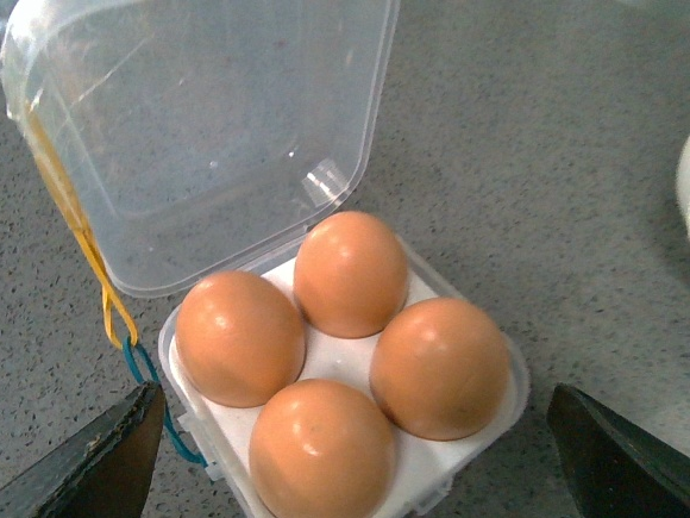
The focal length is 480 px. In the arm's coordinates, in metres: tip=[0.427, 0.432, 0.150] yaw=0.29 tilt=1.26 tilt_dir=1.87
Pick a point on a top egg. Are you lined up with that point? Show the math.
Top egg: at (350, 273)
Going straight down, the gripper lands at: (344, 444)
Gap right in the picture ≈ 0.004 m
Gap up in the picture ≈ 0.060 m
Picture right, in the arm's axes = (cos(yaw), sin(yaw)) = (cos(0.29), sin(0.29)) = (0.958, 0.286)
Picture up, in the arm's axes = (-sin(yaw), cos(yaw)) = (-0.286, 0.958)
Move = gap right · picture right + gap up · picture up = 0.004 · (0.958, 0.286) + 0.060 · (-0.286, 0.958) = (-0.013, 0.059) m
Goal = tip + move = (0.427, 0.432) + (-0.013, 0.059) = (0.414, 0.491) m
Distance to move = √((-0.013)² + 0.059²) = 0.060 m
Lined up (within 0.02 m)? 0.060 ≥ 0.02, so no
